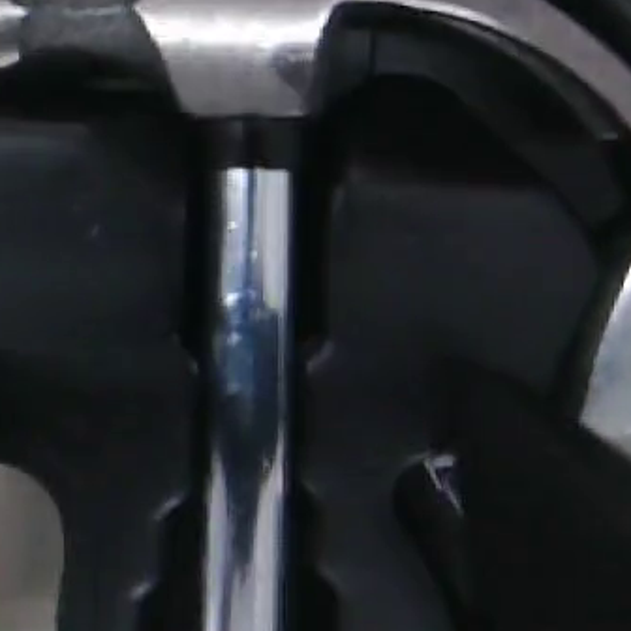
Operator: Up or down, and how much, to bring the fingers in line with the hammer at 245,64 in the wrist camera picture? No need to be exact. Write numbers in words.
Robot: Up by five centimetres
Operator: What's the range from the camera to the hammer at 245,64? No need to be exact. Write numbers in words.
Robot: Eleven centimetres
